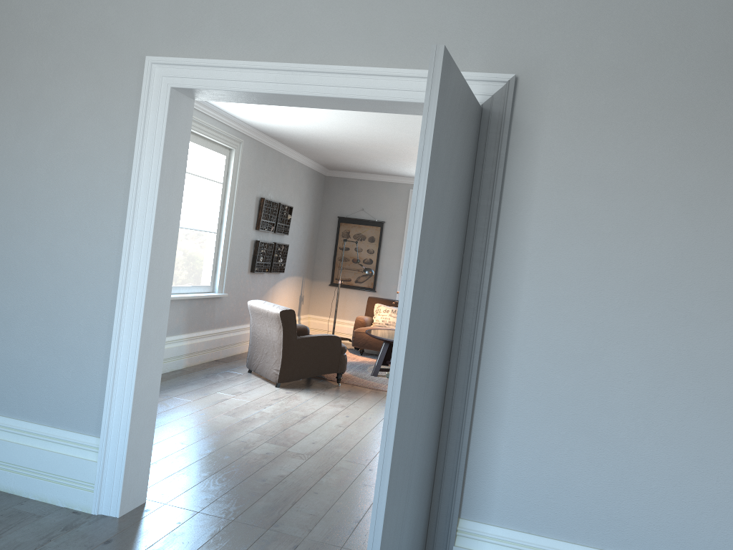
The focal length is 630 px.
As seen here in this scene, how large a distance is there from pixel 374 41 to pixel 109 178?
1.44 meters

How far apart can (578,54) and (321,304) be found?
8.12m

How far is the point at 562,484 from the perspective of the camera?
101 inches

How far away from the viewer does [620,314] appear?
2508 mm

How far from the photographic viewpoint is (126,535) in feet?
9.43

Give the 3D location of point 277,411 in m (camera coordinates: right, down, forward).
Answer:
(-0.76, 1.19, 5.39)

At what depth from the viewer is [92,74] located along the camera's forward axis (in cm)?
312

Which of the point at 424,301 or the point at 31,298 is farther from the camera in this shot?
the point at 31,298

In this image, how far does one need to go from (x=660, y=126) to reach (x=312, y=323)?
8.29 metres

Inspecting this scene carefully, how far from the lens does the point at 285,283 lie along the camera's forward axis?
9.30 m

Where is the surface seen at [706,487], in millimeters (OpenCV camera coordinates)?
(1297, 826, 2424)

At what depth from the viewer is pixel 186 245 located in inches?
1039

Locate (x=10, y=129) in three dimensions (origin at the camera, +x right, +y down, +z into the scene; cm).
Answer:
(-182, -72, 324)

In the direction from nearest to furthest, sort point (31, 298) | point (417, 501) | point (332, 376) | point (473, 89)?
1. point (417, 501)
2. point (473, 89)
3. point (31, 298)
4. point (332, 376)

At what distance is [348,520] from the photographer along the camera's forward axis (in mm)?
3348

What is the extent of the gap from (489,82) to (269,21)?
41.5 inches

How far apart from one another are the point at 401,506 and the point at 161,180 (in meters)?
1.86

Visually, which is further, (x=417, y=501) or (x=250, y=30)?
(x=250, y=30)

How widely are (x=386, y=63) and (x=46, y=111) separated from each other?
5.74 ft

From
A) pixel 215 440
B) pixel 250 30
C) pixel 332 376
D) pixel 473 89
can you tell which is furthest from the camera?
pixel 332 376

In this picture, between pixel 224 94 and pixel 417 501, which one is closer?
pixel 417 501

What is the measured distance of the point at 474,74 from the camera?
2.62 m

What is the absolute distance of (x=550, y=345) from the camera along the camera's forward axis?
2573 millimetres
